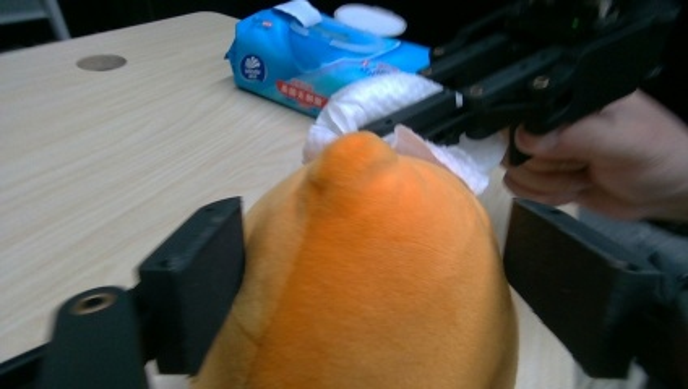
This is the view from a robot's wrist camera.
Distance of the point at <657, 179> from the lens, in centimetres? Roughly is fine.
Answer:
17 centimetres.
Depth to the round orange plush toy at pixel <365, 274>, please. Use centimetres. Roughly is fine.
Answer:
8 centimetres.
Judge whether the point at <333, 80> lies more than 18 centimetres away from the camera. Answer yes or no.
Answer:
Yes.
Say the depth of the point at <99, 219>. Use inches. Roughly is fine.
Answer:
9 inches.
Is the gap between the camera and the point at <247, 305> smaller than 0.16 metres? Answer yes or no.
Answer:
Yes.
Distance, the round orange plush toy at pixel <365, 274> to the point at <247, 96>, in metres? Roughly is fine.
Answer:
0.35 metres.
